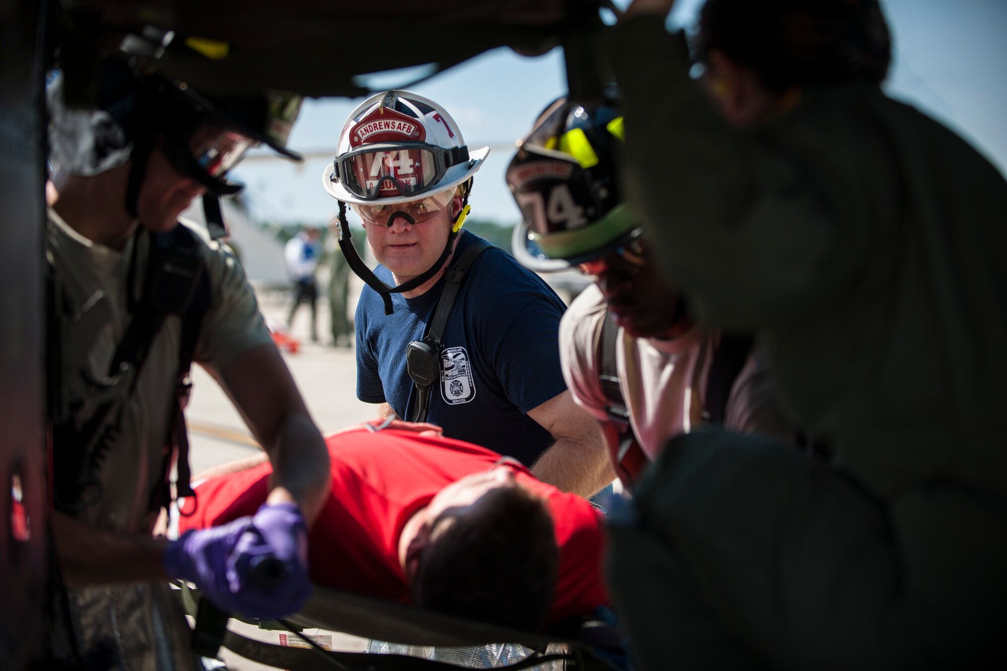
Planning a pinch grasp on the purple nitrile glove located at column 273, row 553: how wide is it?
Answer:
approx. 9.7 centimeters
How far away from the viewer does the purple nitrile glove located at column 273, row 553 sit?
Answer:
approx. 144.6 centimeters
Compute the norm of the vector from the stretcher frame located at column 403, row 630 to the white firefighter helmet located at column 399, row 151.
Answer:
approx. 94.9 centimeters
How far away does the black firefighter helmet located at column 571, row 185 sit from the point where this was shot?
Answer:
approx. 147.6 centimeters
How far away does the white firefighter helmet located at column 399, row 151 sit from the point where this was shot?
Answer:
approx. 217.7 centimeters
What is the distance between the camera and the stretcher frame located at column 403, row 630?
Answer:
approx. 160.4 centimeters
